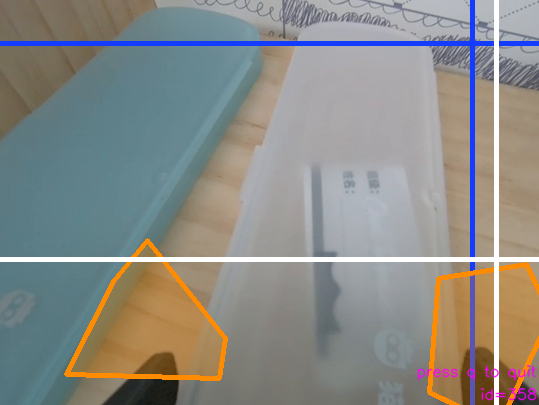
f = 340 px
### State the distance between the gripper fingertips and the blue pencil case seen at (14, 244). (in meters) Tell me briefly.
0.103 m away.

